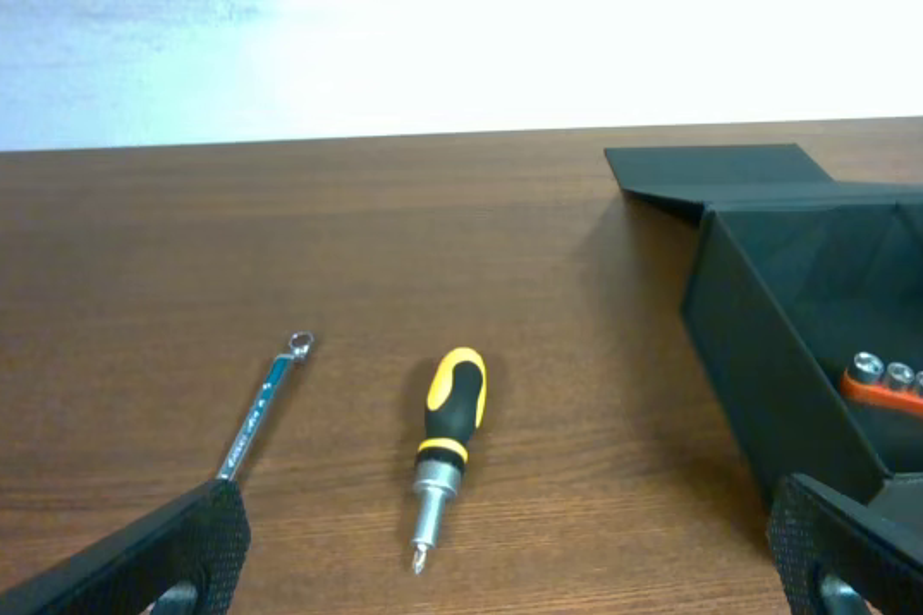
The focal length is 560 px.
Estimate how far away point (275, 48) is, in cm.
51.2
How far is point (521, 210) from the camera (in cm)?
47.2
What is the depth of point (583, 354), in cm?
34.7
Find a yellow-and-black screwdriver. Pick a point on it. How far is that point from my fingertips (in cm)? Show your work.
Where the fingertips would meet: pixel (505, 507), depth ≈ 9.5 cm
Yellow-and-black screwdriver: pixel (459, 387), depth ≈ 28.8 cm
Forward = object depth − fingertip depth = 28.8 − 9.5 = 19.3 cm
Right of the fingertips ≈ -2.6 cm
Down from the fingertips ≈ 0.6 cm
Distance = √(forward² + right² + down²) = √(19.3² + (-2.6)² + 0.6²) = 19.5 cm
